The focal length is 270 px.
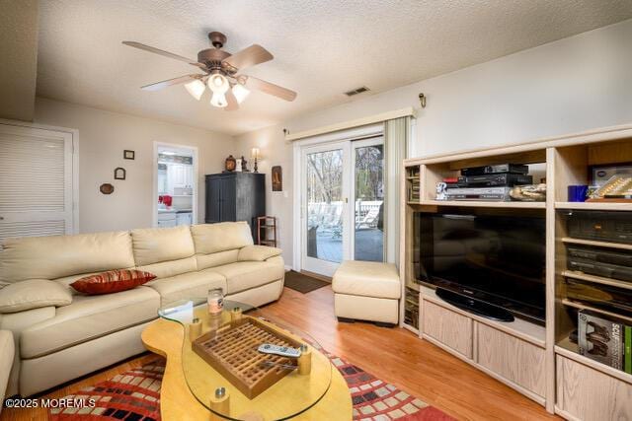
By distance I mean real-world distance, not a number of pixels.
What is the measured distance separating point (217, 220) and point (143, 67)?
2.71 metres

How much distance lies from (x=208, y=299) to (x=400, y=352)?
59.3 inches

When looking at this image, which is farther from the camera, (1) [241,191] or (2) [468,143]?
(1) [241,191]

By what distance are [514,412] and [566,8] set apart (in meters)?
2.61

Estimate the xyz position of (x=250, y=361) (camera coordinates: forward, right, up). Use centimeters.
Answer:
(129, -32, -73)

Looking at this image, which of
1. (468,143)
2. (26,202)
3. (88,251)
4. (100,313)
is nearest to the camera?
(100,313)

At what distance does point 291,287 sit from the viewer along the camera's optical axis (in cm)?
363

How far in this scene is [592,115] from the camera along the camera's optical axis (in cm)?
207

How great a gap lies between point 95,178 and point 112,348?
307cm

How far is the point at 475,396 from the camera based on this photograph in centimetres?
165

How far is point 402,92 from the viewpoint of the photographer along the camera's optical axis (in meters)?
3.12

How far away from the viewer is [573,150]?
5.39 feet

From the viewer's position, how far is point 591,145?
5.18ft

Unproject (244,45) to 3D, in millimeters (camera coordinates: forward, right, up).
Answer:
(2277, -606, 1397)

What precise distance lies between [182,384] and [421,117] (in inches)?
122

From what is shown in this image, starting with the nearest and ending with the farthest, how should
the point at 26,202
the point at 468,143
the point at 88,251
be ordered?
1. the point at 88,251
2. the point at 468,143
3. the point at 26,202

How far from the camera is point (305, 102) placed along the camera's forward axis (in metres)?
3.64

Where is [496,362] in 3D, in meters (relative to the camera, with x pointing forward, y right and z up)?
(1.77, 1.19, -1.00)

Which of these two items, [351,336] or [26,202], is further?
[26,202]

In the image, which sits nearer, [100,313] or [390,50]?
[100,313]

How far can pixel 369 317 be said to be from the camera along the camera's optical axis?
2.54 meters

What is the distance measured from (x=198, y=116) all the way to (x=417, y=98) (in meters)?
3.26

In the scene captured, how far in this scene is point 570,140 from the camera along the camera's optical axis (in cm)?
147
